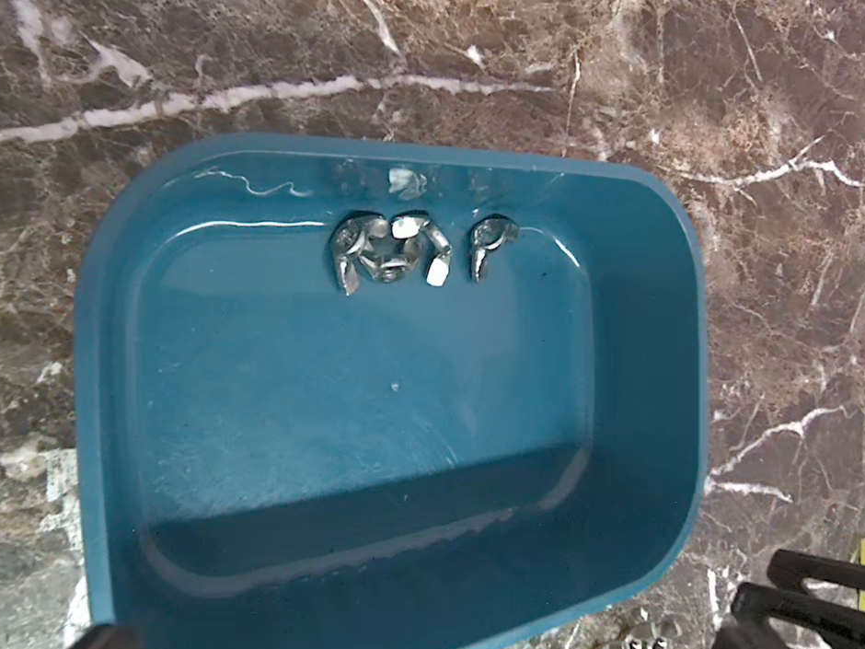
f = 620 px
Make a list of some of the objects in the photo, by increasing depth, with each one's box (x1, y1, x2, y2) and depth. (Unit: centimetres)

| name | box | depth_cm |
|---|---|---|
| small shiny metal part | [329, 214, 386, 296] | 25.0 |
| small shiny metal part | [358, 234, 422, 283] | 25.7 |
| small shiny metal part | [468, 214, 519, 282] | 28.5 |

